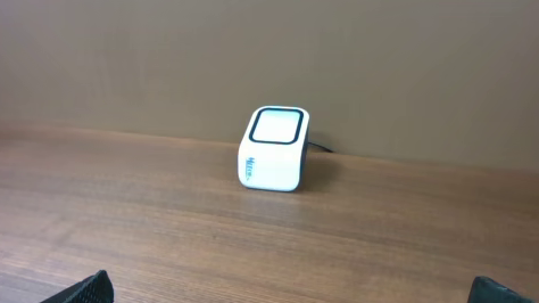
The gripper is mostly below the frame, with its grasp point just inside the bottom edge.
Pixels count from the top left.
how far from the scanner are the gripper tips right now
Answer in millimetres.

Roughly 423 millimeters.

